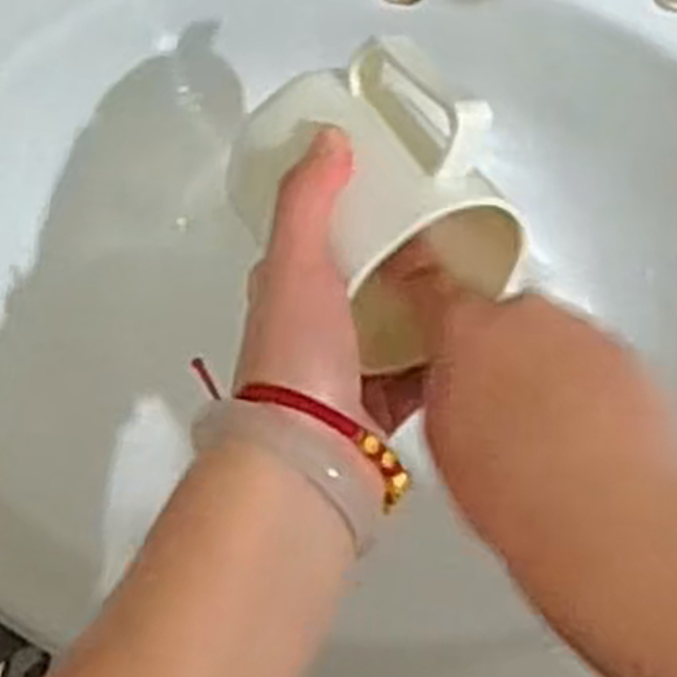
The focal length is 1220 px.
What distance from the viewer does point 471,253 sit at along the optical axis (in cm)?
46.8

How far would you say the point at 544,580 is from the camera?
0.367 metres

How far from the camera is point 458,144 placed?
16.24 inches

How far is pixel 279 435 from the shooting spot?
0.387 metres

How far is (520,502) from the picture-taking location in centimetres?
38.3

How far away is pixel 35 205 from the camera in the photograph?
22.81 inches

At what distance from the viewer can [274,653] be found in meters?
0.376

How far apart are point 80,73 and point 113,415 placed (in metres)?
0.163

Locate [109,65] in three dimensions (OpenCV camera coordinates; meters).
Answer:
(-0.110, -0.131, 0.572)

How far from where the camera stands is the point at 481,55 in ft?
2.087

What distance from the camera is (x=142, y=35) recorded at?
0.564 m

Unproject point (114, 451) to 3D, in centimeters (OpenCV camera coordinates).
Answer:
(-10.5, 5.1, 58.0)

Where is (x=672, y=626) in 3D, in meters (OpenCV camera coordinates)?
(0.089, 0.076, 0.340)
